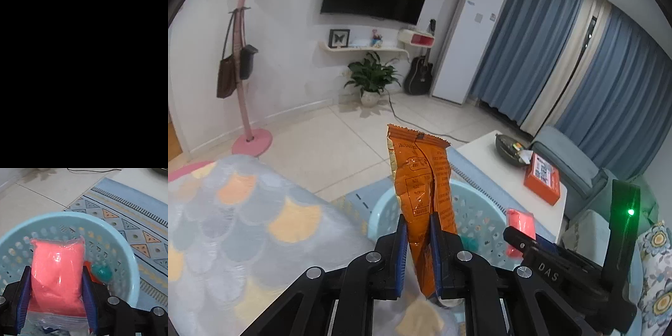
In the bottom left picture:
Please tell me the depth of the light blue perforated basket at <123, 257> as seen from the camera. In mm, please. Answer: 240 millimetres
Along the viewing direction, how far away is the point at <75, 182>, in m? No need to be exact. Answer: 1.45 metres
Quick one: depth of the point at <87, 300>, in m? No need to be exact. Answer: 0.09 metres
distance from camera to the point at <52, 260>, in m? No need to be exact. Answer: 0.11 metres
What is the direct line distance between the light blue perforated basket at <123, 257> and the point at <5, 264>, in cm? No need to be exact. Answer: 23 centimetres
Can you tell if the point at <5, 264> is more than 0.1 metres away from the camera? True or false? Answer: true
